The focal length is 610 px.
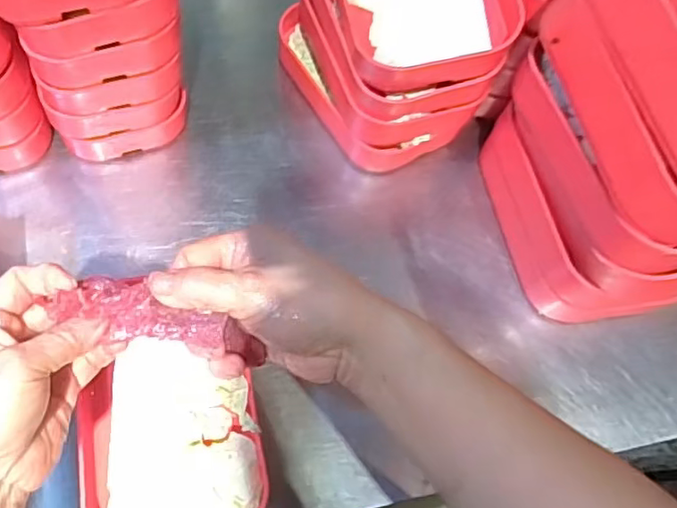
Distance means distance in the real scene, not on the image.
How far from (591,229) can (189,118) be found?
353 millimetres

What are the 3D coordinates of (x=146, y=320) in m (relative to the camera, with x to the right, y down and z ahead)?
(-0.103, 0.036, 0.308)

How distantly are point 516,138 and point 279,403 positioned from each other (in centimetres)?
28.5

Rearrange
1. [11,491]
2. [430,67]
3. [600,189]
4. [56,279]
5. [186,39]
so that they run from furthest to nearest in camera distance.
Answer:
1. [186,39]
2. [430,67]
3. [600,189]
4. [56,279]
5. [11,491]

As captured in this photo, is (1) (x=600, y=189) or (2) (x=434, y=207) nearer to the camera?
(1) (x=600, y=189)

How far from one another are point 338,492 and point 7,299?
0.292 meters

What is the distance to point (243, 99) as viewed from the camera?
59.7 centimetres

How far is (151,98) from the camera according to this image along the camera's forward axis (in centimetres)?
49.1

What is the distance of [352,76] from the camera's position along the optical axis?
19.89 inches

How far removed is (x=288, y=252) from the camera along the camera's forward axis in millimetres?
314

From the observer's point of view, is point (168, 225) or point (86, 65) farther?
point (168, 225)

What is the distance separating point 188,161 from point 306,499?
313 mm

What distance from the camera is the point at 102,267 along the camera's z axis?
504 mm

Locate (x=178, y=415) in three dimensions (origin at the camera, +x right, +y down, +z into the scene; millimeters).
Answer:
(-115, 115, 414)

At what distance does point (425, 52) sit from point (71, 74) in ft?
0.894

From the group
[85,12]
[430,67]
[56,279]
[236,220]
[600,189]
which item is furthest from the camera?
[236,220]

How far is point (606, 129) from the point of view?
415mm

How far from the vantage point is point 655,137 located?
0.391m

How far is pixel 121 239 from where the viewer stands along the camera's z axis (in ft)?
1.698

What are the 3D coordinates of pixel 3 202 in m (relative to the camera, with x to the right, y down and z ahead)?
(-0.309, -0.048, 0.509)

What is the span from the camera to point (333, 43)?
52.3 cm

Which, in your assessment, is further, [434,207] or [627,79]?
[434,207]

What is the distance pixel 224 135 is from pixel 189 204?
0.272 feet
